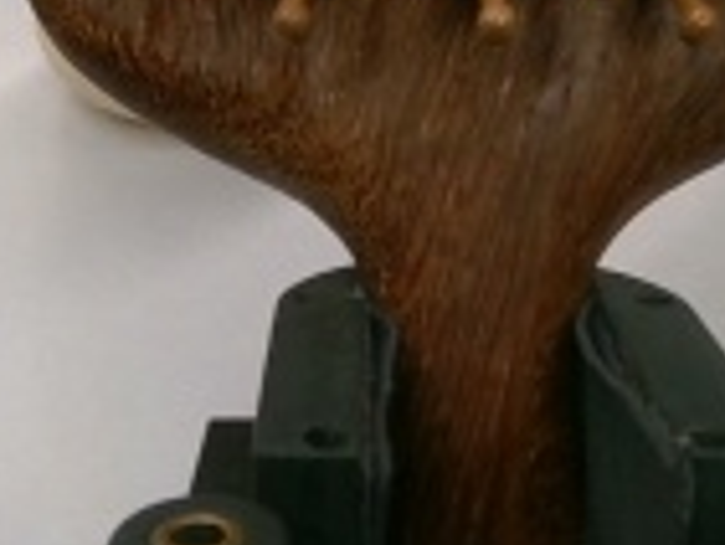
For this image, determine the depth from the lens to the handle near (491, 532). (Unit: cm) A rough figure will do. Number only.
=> 9
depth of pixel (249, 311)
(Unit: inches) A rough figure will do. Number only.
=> 10
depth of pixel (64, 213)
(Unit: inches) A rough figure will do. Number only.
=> 11
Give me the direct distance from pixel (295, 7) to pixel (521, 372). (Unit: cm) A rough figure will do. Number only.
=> 3
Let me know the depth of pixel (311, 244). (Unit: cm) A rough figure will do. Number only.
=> 25
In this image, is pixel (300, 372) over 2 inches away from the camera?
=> Yes.
